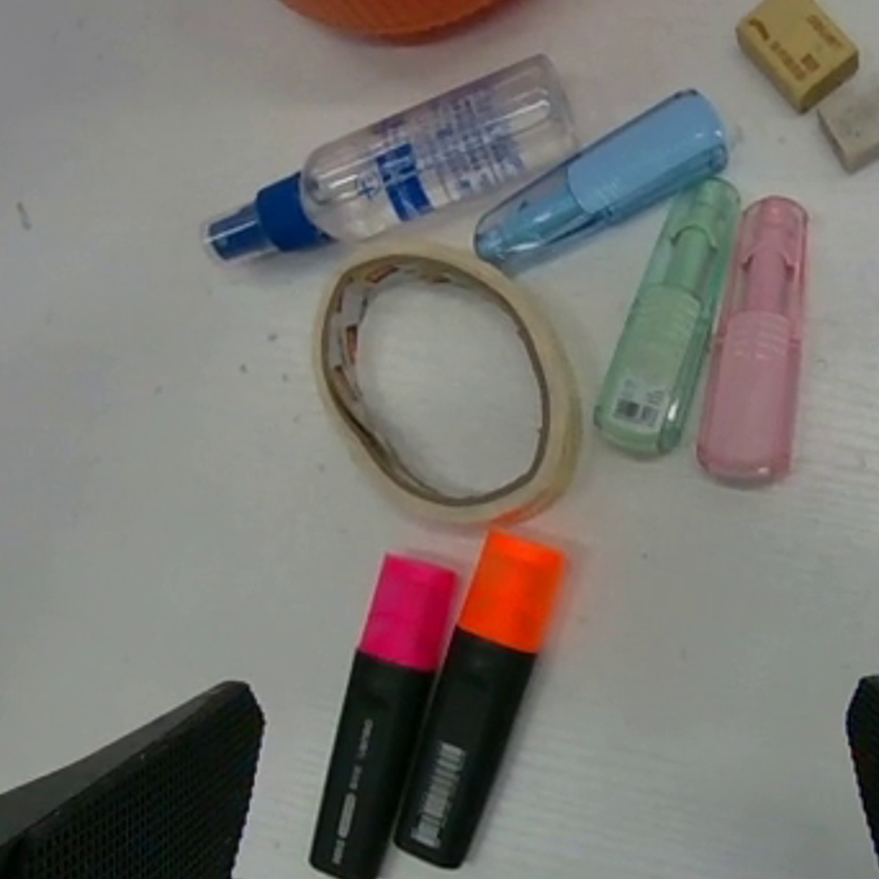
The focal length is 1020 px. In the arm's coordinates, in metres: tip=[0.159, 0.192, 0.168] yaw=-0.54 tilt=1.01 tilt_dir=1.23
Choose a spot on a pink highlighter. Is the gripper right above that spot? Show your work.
Pink highlighter: at (751, 407)
Going straight down, the gripper lands at: (727, 678)
Offset right in the image ≈ 0.011 m
Offset up in the image ≈ 0.078 m
Image right, in the arm's axes = (cos(yaw), sin(yaw)) = (cos(-0.54), sin(-0.54)) = (0.858, -0.514)
Image up, in the arm's axes = (-sin(yaw), cos(yaw)) = (0.514, 0.858)
Move = offset right * image right + offset up * image up = 0.011 * (0.858, -0.514) + 0.078 * (0.514, 0.858) = (0.050, 0.061) m
New position = tip + move = (0.159, 0.192) + (0.050, 0.061) = (0.209, 0.253) m
Distance to move = sqrt(0.050^2 + 0.061^2) = 0.079 m
Lined up (within 0.02 m)? 0.079 >= 0.02, so no
